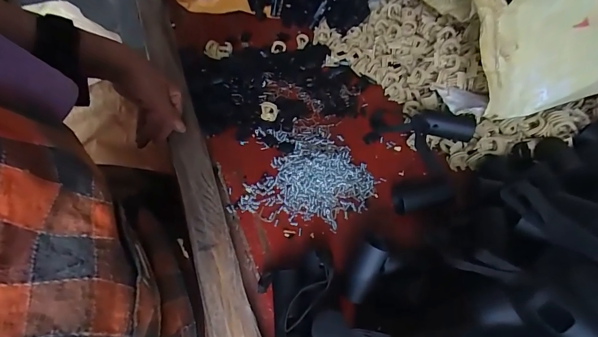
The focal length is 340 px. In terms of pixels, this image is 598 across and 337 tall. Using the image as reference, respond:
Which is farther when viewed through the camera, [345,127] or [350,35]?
[350,35]

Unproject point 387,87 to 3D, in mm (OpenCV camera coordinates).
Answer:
(133, -122, 508)

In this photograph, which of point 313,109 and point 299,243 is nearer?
point 299,243

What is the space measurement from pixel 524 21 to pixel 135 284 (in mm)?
445

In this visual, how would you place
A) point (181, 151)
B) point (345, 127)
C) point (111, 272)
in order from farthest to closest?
point (345, 127) → point (181, 151) → point (111, 272)

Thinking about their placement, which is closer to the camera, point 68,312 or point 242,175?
point 68,312

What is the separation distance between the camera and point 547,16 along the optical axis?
1.202ft

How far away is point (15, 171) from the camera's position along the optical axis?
149 mm

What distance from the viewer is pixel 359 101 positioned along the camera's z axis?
50.8cm

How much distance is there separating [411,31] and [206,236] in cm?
44.0

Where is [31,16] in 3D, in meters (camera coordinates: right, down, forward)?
(-0.269, -0.153, 0.340)

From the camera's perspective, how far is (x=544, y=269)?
0.229m

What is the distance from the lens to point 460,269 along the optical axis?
10.35 inches

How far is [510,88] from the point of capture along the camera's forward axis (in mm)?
377

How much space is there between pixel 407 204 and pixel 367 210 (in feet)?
0.151

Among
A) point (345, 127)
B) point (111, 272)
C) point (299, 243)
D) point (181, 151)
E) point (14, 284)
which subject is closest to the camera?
point (14, 284)

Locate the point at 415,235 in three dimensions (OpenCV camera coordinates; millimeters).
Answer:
(115, 66, 333)

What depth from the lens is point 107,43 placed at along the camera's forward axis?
1.192ft

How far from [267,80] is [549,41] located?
352 mm

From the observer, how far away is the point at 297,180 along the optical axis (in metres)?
0.406

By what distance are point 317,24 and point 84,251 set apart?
55.4 cm

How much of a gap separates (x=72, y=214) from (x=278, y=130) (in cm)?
30.2

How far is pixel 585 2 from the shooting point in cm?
35.9
